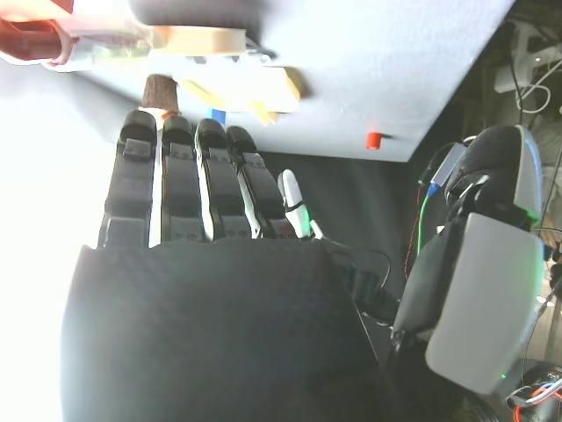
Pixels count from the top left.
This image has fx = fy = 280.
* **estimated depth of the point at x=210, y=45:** 274 millimeters
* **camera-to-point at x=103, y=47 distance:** 194 millimeters
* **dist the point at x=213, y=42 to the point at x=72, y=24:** 132 millimeters
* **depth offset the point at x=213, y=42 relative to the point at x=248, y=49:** -65 millimeters
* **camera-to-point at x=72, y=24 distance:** 175 millimeters
